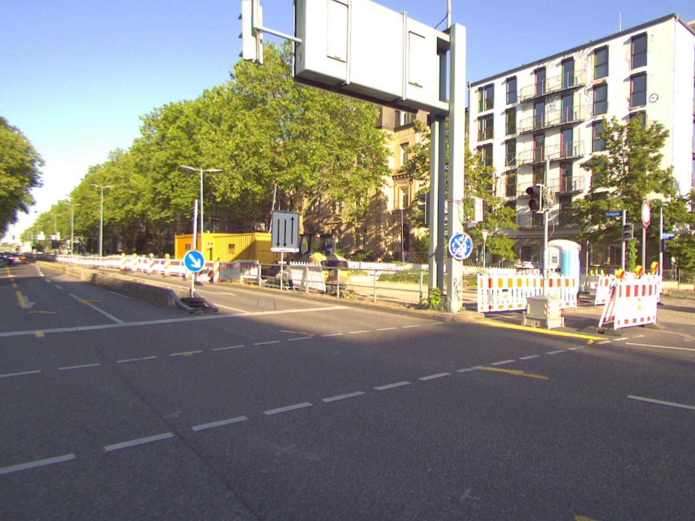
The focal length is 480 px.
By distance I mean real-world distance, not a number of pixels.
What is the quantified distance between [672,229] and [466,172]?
13.3 metres

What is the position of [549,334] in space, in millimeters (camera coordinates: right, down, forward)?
(3897, 1374, 8916)

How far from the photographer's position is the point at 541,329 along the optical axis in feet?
31.3

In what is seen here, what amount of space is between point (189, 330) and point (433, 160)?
22.9ft

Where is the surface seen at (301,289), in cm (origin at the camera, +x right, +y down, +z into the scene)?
(-165, 104, 1780)

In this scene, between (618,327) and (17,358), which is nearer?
(17,358)

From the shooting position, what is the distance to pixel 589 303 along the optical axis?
1617cm

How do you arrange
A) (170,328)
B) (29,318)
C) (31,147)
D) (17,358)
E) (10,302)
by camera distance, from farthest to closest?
(31,147)
(10,302)
(29,318)
(170,328)
(17,358)

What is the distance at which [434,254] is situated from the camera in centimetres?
1206

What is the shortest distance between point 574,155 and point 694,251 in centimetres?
1248

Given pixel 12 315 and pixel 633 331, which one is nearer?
pixel 633 331

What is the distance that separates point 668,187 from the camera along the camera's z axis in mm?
29167

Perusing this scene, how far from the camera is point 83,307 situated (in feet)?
46.5

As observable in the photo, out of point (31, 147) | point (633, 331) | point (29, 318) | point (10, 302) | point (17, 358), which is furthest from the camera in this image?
point (31, 147)

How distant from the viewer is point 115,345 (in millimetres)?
8320

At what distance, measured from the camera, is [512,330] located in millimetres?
9415

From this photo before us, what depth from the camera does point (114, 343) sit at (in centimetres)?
842

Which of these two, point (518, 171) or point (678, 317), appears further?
point (518, 171)

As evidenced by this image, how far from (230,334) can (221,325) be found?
1196 millimetres

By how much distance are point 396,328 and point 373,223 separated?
3978 centimetres

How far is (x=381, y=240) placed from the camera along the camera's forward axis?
4812 centimetres

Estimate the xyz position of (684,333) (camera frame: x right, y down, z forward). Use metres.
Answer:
(6.87, 1.43, 9.21)

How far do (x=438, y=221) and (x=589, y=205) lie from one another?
22.7 m
